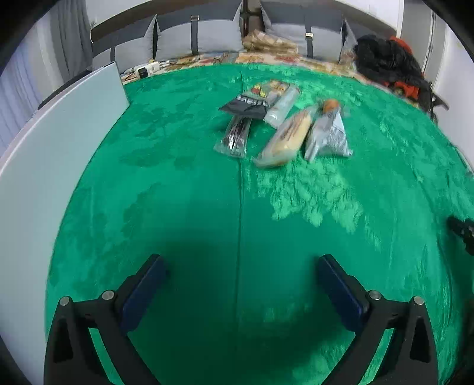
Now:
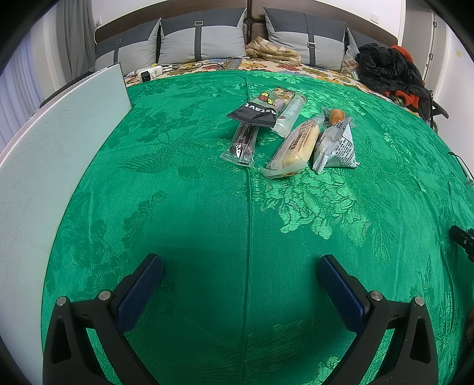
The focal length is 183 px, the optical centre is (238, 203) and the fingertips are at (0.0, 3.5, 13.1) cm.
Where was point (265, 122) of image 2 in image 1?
[256, 114]
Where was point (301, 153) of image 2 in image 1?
[290, 143]
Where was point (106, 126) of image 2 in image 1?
[104, 123]
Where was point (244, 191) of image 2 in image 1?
[236, 181]
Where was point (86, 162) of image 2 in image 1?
[86, 158]
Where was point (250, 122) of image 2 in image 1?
[242, 114]
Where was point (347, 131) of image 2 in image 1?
[337, 120]
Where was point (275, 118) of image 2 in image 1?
[266, 110]
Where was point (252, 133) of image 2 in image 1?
[244, 125]
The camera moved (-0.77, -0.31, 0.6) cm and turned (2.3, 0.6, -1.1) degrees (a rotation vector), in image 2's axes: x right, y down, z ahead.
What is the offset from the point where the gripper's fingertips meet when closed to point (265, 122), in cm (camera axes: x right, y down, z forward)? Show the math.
Match in image 1: (256, 114)
Lens distortion: small
Corrected for the turn = (256, 114) rotated by (-2.3, -0.6, 1.1) degrees = (255, 123)
Shift in x = 255 - 265 = -10 px
Pixels from centre = 255 - 238 = 17 px
Depth = (focal length * move right - pixels from centre * move ahead) / shift = (183 * (-0.77) - 17 * 0.6) / (-10) = (-140.91 - 10.2) / (-10) = -151.11 / (-10) = 15.1 cm
Right of the camera: about 2.4 cm
Down from the camera: about -7.2 cm
Offset = (right, down, depth) - fingertips = (2.4, -7.2, 15.1) - (0.0, 3.5, 13.1) = (2.4, -10.7, 2.0) cm
Would the fingertips close on that exact spot? no
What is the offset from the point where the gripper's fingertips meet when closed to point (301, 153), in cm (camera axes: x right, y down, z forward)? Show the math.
Match in image 1: (290, 143)
Lens distortion: small
Corrected for the turn = (290, 143) rotated by (-2.3, -0.6, 1.1) degrees = (288, 152)
Shift in x = 288 - 301 = -13 px
Pixels from centre = 288 - 238 = 50 px
Depth = (focal length * move right - pixels from centre * move ahead) / shift = (183 * (-0.77) - 50 * 0.6) / (-13) = (-140.91 - 30) / (-13) = -170.91 / (-13) = 13.1 cm
Right of the camera: about 4.8 cm
Down from the camera: about -3.9 cm
Offset = (right, down, depth) - fingertips = (4.8, -3.9, 13.1) - (0.0, 3.5, 13.1) = (4.8, -7.4, 0.0) cm
Would the fingertips close on that exact spot? no
